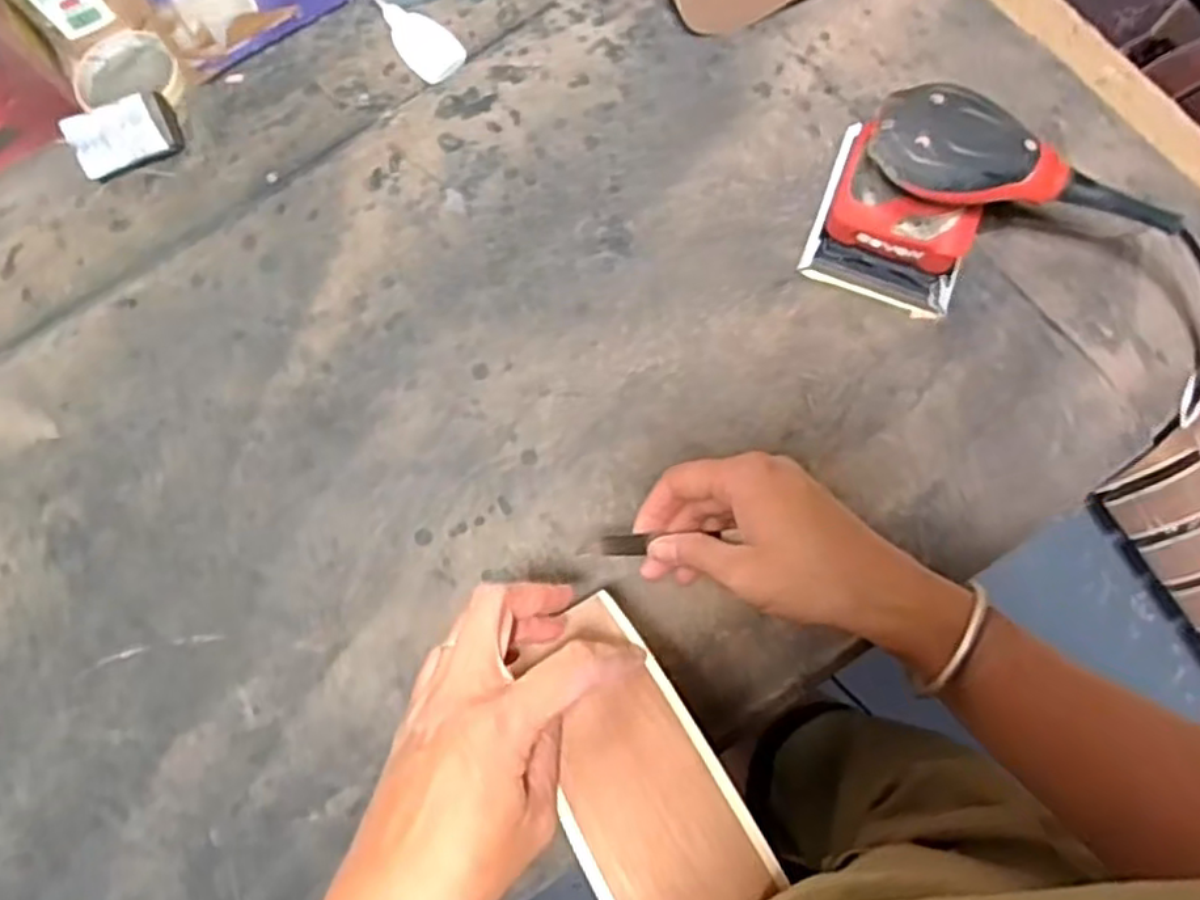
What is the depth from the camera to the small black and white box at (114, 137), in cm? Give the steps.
Edges: (73, 153), (175, 113)
Physical size across the view ~ 8.5 cm
Apparent size = sqrt((175 - 73)**2 + (153 - 113)**2) = 110 px
Focal length ~ 830 px
Depth = focal length * physical size / apparent size = 830 * 8.5 / 110 = 64.1 cm
